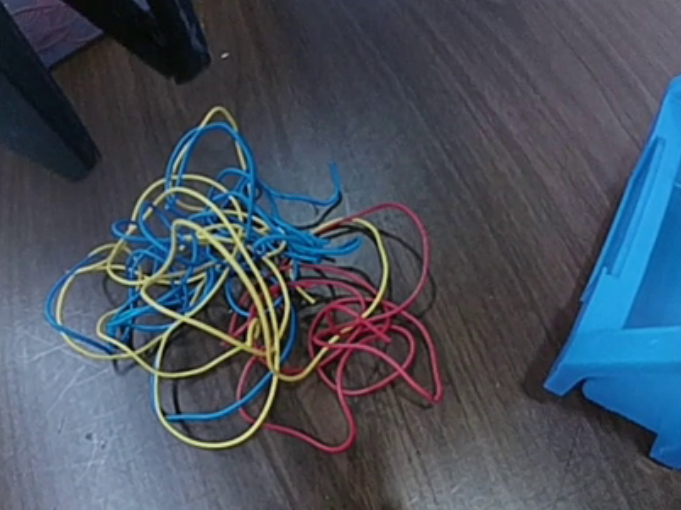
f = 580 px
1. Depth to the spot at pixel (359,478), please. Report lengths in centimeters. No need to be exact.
About 22 cm from the camera.
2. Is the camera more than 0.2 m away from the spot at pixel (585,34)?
yes
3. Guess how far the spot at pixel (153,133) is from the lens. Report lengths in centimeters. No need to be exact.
32 cm from the camera.
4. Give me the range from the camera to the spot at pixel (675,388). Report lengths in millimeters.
Its depth is about 166 mm.
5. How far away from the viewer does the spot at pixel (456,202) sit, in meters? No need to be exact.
Its depth is about 0.28 m.
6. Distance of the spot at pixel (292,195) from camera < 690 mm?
yes
